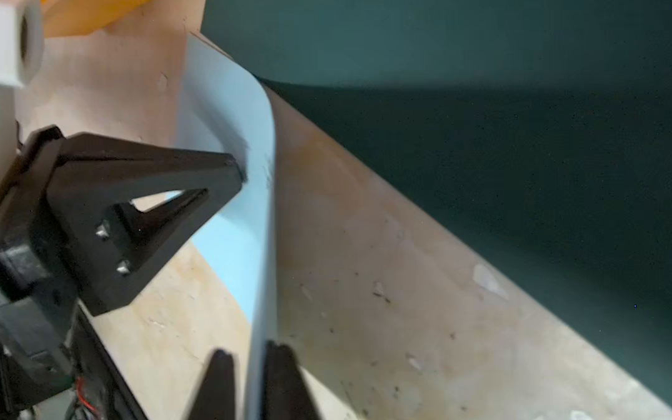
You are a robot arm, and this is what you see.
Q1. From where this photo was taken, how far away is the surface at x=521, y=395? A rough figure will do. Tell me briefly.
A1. Looks like 0.14 m.

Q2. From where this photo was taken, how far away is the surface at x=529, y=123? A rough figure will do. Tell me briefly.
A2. Looks like 0.12 m.

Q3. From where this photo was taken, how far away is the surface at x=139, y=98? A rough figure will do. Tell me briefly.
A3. Looks like 0.26 m.

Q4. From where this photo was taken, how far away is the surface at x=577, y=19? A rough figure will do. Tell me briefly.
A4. Looks like 0.11 m.

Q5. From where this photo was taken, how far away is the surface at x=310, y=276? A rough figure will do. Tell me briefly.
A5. Looks like 0.19 m.

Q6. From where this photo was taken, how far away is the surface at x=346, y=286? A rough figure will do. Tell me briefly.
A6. Looks like 0.17 m.

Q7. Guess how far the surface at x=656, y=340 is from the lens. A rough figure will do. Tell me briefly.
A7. Roughly 0.12 m.

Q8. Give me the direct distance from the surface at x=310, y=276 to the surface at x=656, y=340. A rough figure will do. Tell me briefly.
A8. Somewhere around 0.11 m.

